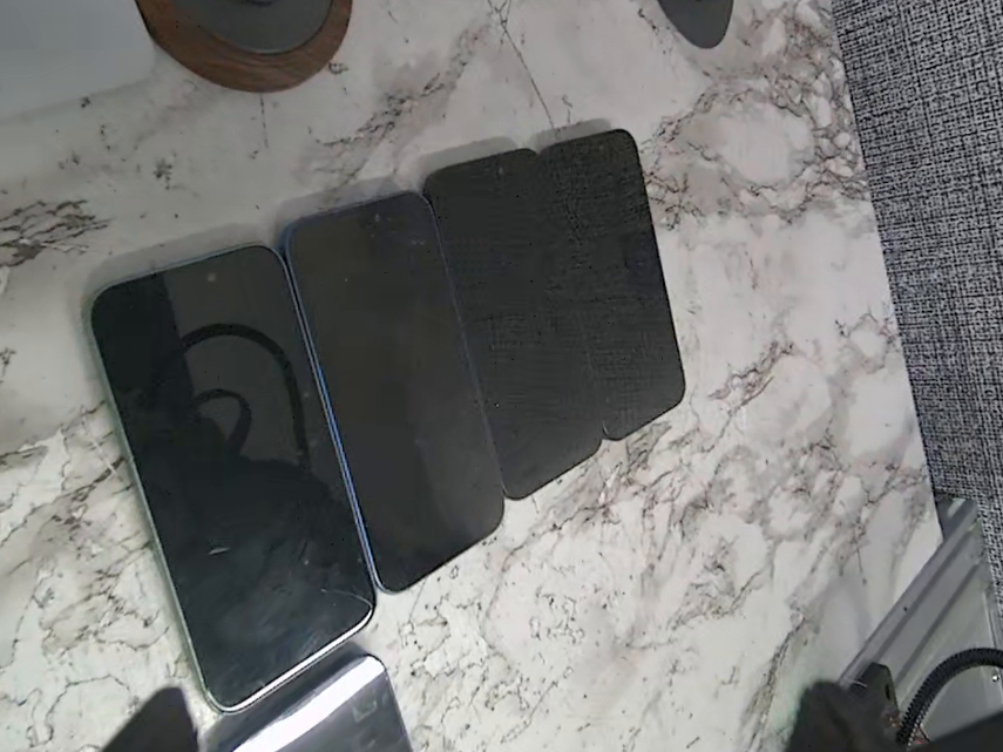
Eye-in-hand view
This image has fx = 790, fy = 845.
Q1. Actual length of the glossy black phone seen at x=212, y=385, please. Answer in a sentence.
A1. End to end, the glossy black phone seen at x=212, y=385 spans about 14.4 cm.

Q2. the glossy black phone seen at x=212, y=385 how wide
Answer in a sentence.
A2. The width across the glossy black phone seen at x=212, y=385 works out to 6.9 cm.

